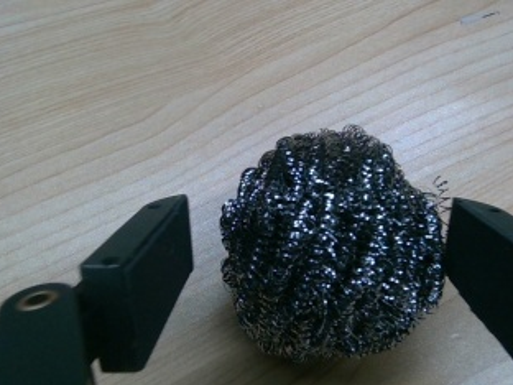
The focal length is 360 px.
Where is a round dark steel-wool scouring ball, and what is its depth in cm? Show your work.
Pixel: (334, 273)
Edge pixels: (229, 253), (441, 232)
Size in pixels = sqrt((441 - 229)**2 + (253 - 232)**2) = 213 px
Real size ~ 4.8 cm
Depth = focal length * real size / size in pixels = 360 * 4.8 / 213 = 8.1 cm
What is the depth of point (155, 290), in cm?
7.5
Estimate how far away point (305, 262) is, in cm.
8.5
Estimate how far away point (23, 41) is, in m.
0.170
